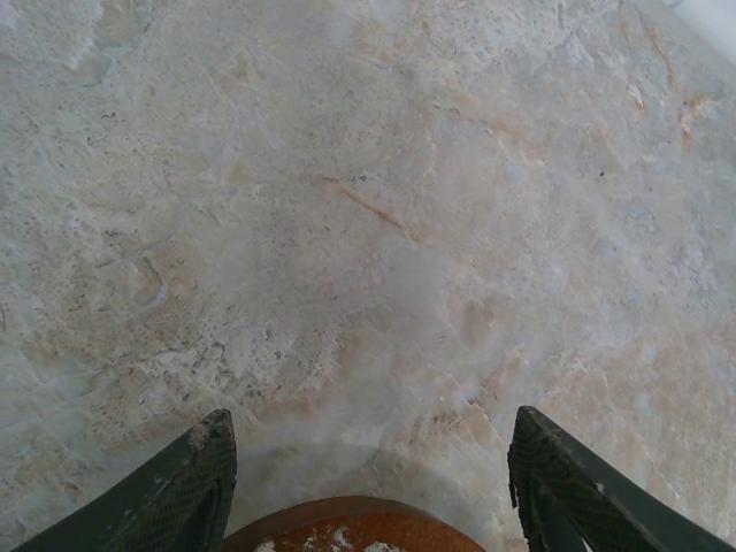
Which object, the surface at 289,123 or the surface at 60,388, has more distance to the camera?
The surface at 289,123.
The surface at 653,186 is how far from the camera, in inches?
Approximately 6.8 in.
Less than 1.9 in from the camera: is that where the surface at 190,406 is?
No.
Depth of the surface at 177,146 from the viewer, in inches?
Approximately 4.1 in.
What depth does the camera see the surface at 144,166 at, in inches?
Approximately 3.9 in.
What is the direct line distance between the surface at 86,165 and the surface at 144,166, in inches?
Approximately 0.4 in.
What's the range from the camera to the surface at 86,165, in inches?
Approximately 3.8 in.
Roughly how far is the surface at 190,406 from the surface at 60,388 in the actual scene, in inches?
Approximately 1.0 in.
